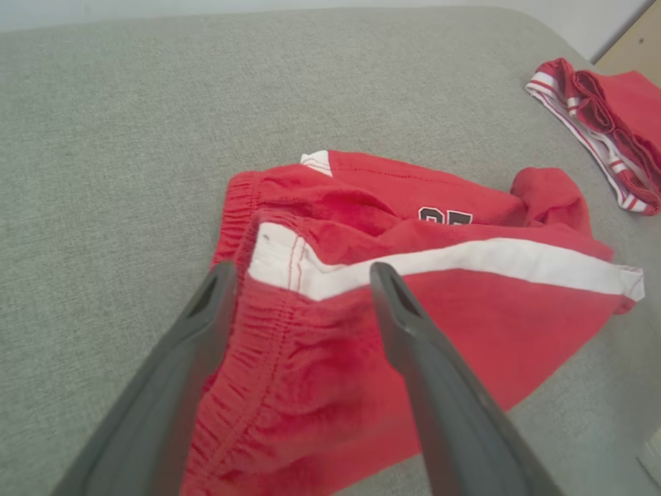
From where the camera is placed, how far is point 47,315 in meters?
0.138

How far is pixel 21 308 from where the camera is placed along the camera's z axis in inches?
5.32

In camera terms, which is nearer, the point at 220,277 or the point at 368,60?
the point at 220,277

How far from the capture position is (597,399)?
0.738 ft

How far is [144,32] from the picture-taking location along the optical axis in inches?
10.67

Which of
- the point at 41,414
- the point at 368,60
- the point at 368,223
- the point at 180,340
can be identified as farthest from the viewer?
the point at 368,60

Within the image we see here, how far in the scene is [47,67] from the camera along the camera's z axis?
0.704 ft

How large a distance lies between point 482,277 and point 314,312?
0.086 meters

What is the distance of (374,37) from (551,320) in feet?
1.026

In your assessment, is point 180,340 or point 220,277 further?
point 220,277

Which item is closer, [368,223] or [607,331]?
[368,223]

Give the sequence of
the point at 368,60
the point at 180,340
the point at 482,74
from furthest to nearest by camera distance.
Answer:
the point at 482,74 > the point at 368,60 > the point at 180,340

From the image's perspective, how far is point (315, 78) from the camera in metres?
0.286

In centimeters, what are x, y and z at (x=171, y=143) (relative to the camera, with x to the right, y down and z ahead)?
(-10.3, -6.8, 20.7)

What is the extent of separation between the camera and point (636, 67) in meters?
1.061

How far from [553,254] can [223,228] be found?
17.1 cm

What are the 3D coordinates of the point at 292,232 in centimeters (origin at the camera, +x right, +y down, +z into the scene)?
(-1.5, -0.7, 13.6)

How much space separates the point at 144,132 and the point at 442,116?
0.239 m

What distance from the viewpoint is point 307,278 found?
0.427ft

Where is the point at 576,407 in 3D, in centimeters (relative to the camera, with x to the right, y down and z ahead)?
(15.5, 10.1, 21.7)

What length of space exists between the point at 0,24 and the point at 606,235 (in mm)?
661

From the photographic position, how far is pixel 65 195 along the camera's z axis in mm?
167
